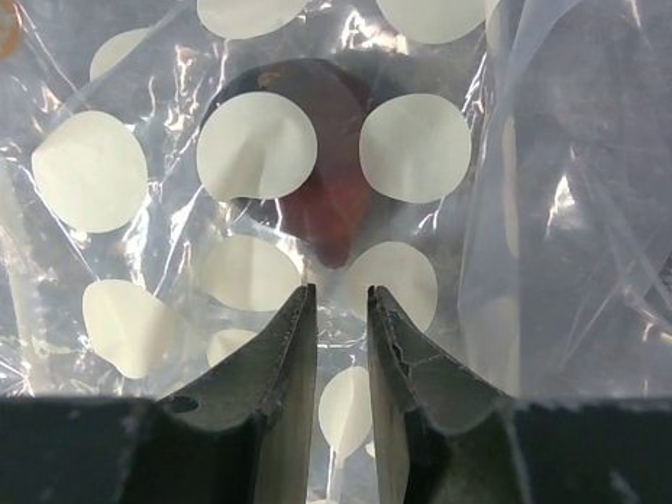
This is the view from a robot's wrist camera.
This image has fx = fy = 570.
- What's the z-distance of the spot at pixel (22,401) from the camera, in centimeters? Reply in plain English.
- The depth is 3.5 cm.
- The spot at pixel (372,322) and the spot at pixel (420,313): which one is nearer to the camera? Reply in plain English.
- The spot at pixel (372,322) is nearer the lens.
- Work out how far the spot at pixel (640,204) is from the camera's viewpoint. (in centimeters) Reply in plain English.
- Maybe 14.8 cm.
- distance from camera to the spot at pixel (539,45), in centimeters? Reply in plain English.
- I'd estimate 15.2 cm.
